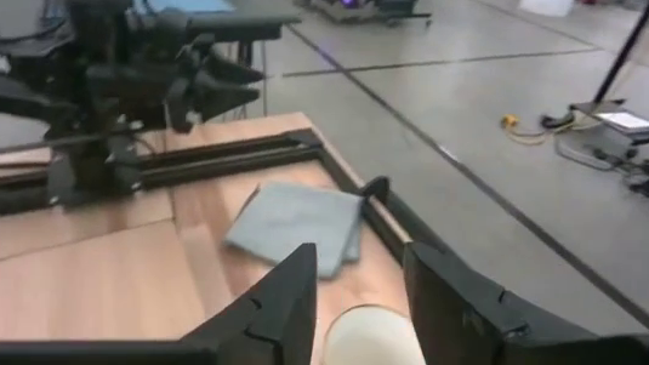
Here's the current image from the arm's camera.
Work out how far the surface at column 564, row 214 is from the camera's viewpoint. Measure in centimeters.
about 205.8 cm
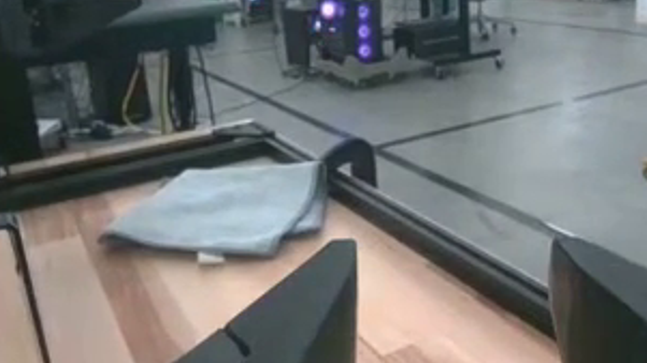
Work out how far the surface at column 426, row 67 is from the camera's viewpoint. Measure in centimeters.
about 494.4 cm
